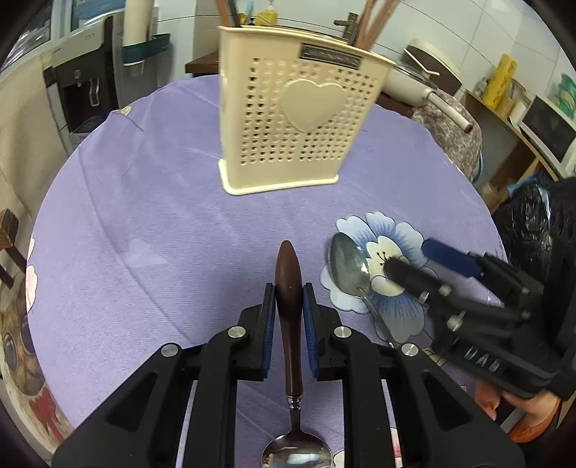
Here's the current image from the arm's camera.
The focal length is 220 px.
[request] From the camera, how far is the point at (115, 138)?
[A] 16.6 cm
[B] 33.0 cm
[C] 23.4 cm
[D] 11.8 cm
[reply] [C] 23.4 cm
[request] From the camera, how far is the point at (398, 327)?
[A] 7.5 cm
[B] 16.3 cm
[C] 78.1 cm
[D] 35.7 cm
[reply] [B] 16.3 cm
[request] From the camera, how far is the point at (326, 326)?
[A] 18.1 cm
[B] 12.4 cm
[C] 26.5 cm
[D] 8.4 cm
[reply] [D] 8.4 cm
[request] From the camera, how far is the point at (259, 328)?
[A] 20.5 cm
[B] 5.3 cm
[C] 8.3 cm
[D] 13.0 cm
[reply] [C] 8.3 cm
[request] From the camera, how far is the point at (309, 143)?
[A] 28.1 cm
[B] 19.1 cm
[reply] [B] 19.1 cm
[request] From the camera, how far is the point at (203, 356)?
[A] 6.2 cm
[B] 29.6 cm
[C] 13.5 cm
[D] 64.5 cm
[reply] [A] 6.2 cm
